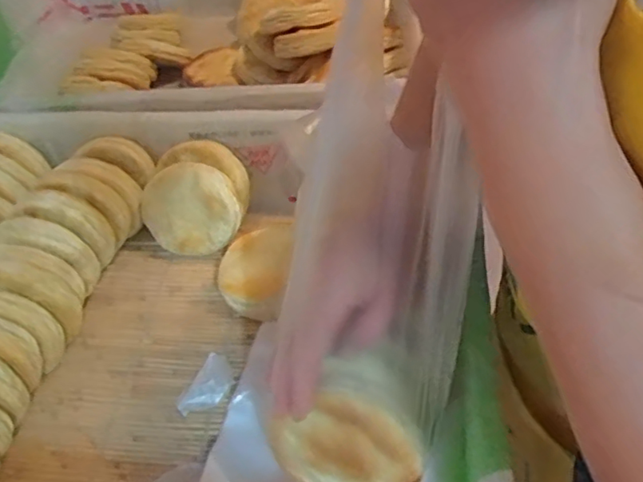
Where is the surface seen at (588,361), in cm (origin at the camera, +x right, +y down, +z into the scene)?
(8.0, 3.6, 16.9)

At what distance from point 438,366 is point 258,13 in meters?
0.61

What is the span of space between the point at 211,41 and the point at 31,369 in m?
0.62

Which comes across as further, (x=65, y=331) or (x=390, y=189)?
(x=65, y=331)

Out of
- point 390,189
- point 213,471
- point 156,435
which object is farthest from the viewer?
point 156,435

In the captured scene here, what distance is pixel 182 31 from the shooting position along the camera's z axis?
0.87 metres

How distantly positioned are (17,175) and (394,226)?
42.7 cm

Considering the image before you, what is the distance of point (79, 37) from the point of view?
0.92 m

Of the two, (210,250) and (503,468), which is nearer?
(503,468)

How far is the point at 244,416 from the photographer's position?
43.5 centimetres

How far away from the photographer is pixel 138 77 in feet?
2.36

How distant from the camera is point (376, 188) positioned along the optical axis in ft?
0.92

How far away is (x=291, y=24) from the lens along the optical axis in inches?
26.00

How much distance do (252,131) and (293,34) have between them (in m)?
0.18

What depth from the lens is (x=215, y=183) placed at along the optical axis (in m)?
0.52

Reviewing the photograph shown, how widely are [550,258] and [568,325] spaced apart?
2.1cm

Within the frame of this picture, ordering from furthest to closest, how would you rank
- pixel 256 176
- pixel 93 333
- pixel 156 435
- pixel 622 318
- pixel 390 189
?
1. pixel 256 176
2. pixel 93 333
3. pixel 156 435
4. pixel 390 189
5. pixel 622 318

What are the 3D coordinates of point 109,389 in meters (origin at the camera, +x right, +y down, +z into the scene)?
(-0.178, 0.125, 0.476)

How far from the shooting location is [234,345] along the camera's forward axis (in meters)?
0.50

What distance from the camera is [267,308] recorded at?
0.49 metres

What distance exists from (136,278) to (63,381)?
117mm

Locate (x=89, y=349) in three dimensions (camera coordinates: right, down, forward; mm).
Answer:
(-207, 97, 504)

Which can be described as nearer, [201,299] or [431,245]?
[431,245]
